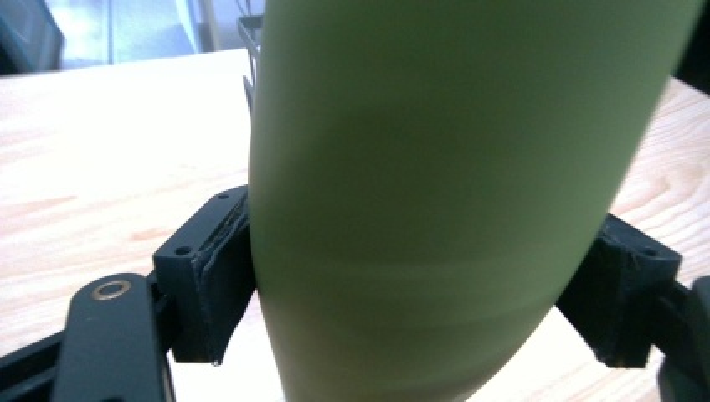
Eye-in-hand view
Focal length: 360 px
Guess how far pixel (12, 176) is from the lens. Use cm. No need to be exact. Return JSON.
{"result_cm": 28}

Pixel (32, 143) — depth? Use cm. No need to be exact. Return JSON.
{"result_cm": 30}

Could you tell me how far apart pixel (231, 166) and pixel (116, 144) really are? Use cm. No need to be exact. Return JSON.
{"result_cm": 10}

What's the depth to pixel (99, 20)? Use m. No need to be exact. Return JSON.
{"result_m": 1.84}

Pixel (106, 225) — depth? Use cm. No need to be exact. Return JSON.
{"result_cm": 25}

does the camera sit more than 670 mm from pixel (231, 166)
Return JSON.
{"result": false}

